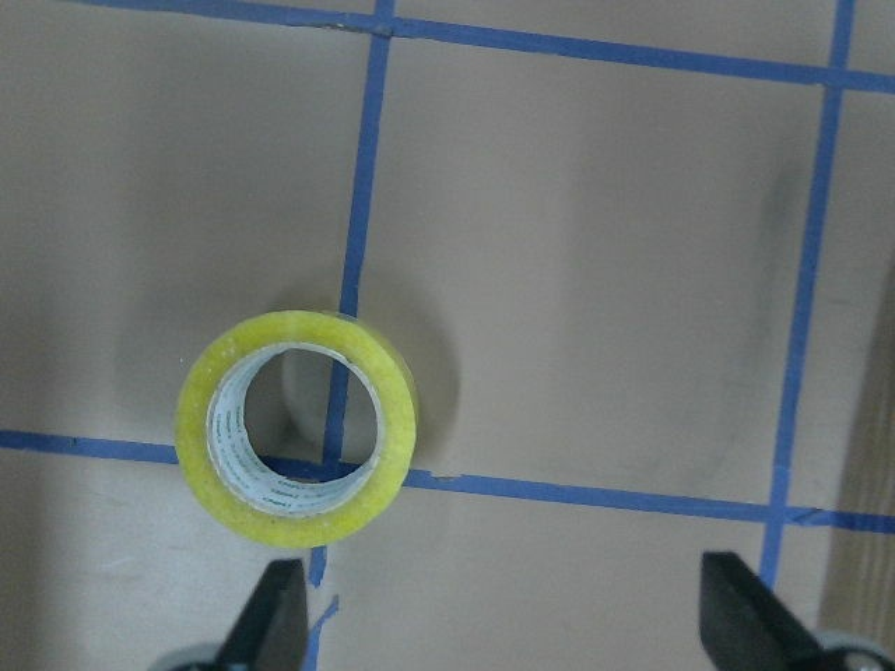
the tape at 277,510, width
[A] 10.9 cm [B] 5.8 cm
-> A
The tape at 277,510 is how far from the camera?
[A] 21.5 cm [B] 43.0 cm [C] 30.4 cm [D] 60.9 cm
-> C
